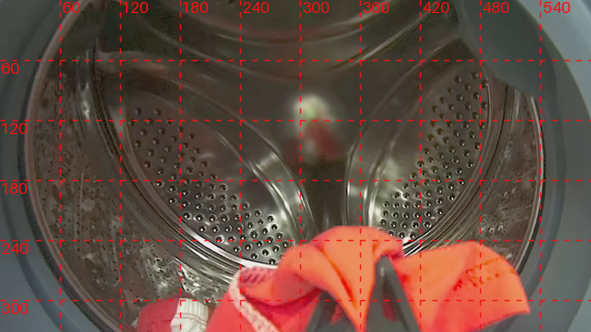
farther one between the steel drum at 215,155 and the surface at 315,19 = the steel drum at 215,155
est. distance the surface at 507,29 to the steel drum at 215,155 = 42.1 cm
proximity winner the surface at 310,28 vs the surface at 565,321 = the surface at 565,321
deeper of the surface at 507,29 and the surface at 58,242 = the surface at 58,242
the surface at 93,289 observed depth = 29.8 cm
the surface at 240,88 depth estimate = 51.1 cm
